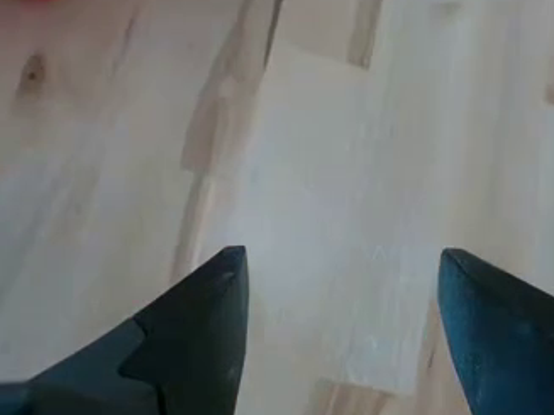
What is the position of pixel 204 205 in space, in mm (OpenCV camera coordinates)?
(-27, -1, 210)

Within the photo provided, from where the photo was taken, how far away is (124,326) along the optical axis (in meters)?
0.074

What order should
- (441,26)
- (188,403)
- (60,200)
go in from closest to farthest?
1. (188,403)
2. (60,200)
3. (441,26)

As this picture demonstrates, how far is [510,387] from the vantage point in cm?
7.9

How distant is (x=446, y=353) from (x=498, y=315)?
15.2 centimetres

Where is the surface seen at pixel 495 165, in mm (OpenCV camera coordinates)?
(97, -19, 239)

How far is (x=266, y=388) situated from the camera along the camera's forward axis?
206 millimetres

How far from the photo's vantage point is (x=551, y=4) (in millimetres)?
260

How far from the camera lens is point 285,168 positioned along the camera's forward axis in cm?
21.9

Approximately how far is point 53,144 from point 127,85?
0.035 m

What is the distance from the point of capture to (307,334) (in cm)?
21.1

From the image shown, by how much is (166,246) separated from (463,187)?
0.126m

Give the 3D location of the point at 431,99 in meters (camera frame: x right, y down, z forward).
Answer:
(0.068, -0.048, 0.238)

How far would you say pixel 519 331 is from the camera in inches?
2.96

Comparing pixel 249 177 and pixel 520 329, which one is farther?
pixel 249 177

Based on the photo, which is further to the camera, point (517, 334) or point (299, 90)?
point (299, 90)

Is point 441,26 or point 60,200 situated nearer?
point 60,200

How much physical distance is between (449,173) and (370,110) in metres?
0.044

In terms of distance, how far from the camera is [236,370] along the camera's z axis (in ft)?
0.309

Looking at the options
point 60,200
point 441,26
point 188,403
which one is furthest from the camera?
point 441,26

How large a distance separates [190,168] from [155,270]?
0.132 ft

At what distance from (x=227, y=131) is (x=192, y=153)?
17mm

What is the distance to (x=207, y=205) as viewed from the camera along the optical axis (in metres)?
0.211
